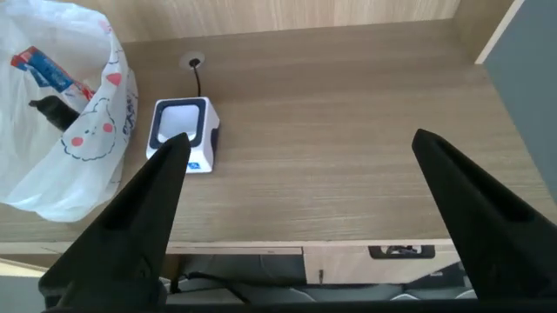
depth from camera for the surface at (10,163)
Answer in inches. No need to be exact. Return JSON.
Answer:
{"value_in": 16}
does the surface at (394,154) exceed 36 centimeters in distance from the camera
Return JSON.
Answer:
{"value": true}
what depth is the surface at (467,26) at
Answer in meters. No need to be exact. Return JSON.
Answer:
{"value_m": 0.55}
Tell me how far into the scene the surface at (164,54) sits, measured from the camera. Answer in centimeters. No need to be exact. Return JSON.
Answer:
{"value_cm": 64}
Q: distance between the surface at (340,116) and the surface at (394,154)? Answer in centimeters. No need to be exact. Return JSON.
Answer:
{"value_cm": 11}
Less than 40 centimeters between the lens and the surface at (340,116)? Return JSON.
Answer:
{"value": false}
